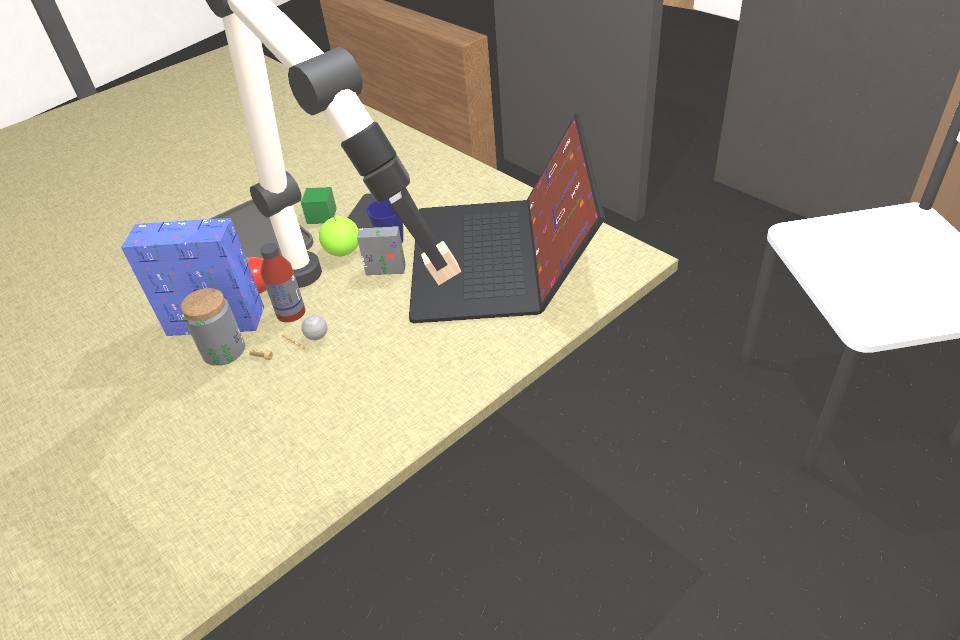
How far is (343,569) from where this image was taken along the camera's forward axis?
1709 millimetres

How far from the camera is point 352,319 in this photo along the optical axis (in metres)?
1.320

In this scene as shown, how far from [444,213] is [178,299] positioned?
55.0 centimetres

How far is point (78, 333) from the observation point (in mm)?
1353

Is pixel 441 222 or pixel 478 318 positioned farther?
pixel 441 222

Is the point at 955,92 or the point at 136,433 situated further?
the point at 955,92

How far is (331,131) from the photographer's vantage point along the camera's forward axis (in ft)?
6.090

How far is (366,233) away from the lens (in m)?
1.356

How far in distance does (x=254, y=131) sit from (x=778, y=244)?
4.006 ft

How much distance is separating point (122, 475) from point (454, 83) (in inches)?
63.69

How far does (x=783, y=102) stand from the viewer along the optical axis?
2.394 meters

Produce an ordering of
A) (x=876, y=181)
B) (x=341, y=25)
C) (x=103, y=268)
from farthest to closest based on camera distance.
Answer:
(x=341, y=25) > (x=876, y=181) > (x=103, y=268)

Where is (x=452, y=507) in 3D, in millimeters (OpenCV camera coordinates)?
(-68, 465, 1808)

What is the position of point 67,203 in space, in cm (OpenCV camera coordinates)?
(-96.1, -27.1, 169.9)

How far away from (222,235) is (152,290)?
0.177 m

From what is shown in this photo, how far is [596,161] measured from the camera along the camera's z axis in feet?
8.541

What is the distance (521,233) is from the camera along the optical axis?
4.761 feet
